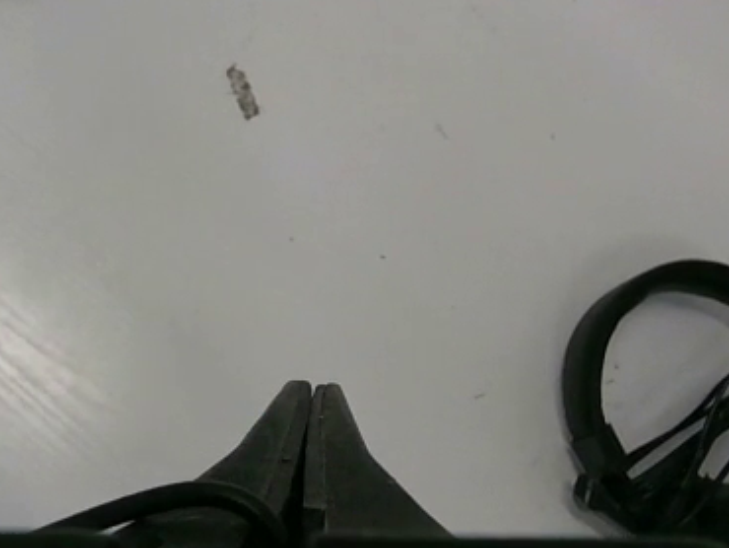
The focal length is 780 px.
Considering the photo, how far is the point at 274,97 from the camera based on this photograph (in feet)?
1.374

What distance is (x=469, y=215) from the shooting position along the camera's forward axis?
1.440ft

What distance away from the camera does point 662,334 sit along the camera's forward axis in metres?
0.458

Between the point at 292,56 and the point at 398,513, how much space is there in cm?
37.7

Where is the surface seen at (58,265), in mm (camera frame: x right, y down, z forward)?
(-145, -4, 361)

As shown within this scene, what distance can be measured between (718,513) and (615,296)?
12.0cm

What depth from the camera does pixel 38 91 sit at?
37.8 cm

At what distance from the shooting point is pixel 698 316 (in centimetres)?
46.8

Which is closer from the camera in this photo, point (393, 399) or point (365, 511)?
point (365, 511)

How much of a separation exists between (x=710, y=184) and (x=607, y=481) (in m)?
0.219

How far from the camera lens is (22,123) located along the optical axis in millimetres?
372

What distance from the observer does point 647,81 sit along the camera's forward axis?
50.5 centimetres

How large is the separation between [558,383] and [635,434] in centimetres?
5.4

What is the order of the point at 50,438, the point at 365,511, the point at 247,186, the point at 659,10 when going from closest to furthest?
the point at 365,511 → the point at 50,438 → the point at 247,186 → the point at 659,10

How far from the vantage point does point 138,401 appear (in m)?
0.357

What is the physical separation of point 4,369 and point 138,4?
20.0 centimetres

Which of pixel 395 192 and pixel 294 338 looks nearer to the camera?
pixel 294 338

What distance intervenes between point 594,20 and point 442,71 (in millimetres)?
120

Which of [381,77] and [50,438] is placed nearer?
[50,438]

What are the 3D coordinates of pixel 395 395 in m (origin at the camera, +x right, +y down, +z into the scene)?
(0.015, 0.063, 0.398)

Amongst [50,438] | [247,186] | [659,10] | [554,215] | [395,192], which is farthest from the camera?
[659,10]

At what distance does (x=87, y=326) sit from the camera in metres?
0.358

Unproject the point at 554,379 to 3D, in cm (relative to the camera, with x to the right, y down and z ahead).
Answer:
(10.5, 5.9, 43.0)
